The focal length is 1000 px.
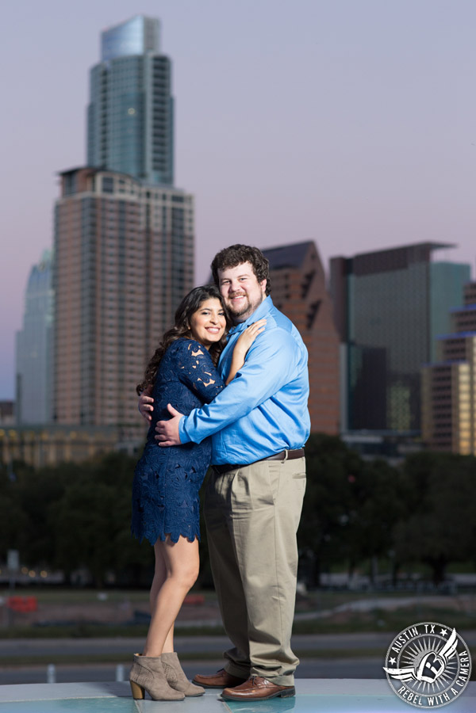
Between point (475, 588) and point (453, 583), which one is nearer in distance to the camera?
point (475, 588)

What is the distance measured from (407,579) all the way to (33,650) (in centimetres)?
4181

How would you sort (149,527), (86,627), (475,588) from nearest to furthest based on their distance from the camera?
(149,527) → (86,627) → (475,588)

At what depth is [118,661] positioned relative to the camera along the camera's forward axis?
95.0 feet

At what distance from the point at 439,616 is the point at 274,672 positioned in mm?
37451

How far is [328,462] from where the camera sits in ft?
195

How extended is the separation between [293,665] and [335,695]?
0.32 metres

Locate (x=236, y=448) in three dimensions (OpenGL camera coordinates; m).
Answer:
(-0.01, -0.51, -5.53)

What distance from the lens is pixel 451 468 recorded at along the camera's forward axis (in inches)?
2285

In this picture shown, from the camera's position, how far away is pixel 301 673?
25.7m

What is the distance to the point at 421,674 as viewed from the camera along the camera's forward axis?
561 centimetres

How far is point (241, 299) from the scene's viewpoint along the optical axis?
5695 mm

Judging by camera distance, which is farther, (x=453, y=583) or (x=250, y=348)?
(x=453, y=583)

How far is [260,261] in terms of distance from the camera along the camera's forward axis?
5.74 m

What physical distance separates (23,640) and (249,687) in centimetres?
3231

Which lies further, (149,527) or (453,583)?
(453,583)

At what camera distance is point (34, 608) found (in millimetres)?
41438

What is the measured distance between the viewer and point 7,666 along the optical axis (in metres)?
27.8

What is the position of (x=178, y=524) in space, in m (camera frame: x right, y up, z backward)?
(-0.32, -0.92, -5.46)

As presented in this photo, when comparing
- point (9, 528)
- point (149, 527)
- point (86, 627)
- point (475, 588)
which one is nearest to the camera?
point (149, 527)

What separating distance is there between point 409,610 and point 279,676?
38302 millimetres

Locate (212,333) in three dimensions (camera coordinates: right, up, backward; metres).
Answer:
(-0.15, 0.13, -5.62)

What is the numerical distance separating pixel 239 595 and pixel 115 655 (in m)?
26.3
